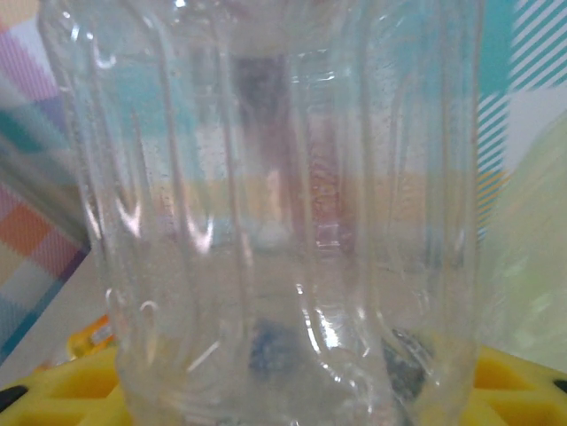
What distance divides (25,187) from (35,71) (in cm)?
37.9

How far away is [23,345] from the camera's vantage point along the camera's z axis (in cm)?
68.0

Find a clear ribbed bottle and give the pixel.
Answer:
(267,204)

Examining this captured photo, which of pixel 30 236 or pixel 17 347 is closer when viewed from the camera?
pixel 17 347

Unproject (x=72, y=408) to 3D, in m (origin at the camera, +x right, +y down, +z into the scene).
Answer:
(-0.033, 0.031, 0.055)

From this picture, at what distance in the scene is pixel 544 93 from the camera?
0.27m

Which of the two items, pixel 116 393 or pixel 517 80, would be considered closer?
pixel 116 393

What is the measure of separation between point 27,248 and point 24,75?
1.436 ft

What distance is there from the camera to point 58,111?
514 mm

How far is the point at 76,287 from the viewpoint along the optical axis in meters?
0.74

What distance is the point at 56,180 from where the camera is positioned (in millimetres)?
706

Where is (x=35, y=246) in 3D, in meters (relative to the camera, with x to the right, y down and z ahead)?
(-0.547, 0.072, 0.775)

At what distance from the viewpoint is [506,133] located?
12.09 inches

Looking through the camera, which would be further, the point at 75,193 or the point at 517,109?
the point at 75,193

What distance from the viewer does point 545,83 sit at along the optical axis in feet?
0.88

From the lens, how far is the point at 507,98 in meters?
0.28

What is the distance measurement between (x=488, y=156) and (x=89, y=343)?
601mm

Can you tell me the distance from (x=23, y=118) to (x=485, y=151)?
0.67 m
